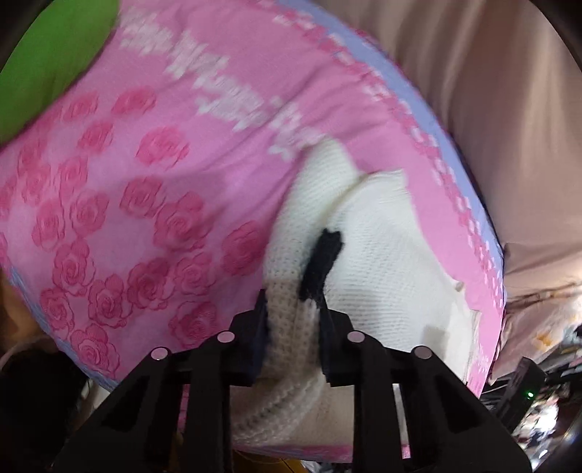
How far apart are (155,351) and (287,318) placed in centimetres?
6.4

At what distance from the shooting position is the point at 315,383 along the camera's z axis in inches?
3.62

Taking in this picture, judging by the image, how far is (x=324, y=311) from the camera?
0.331 feet

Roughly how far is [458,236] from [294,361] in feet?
1.279

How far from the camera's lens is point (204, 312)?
0.117 meters

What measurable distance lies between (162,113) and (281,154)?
0.097 metres

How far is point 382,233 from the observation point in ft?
0.565

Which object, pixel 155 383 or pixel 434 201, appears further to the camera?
pixel 434 201

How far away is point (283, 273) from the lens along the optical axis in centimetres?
11.6

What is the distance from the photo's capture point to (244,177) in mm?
144

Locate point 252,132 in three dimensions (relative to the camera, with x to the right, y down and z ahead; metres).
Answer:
(-0.028, -0.082, 0.153)

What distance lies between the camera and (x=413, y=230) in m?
0.205

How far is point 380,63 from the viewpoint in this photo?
330 mm

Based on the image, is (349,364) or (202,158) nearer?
(349,364)

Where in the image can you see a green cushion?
(55,55)

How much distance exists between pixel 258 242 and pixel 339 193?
6.7 centimetres

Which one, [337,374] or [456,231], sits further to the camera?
[456,231]

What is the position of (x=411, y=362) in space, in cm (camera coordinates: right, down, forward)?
(4.5, 4.4, 6.4)
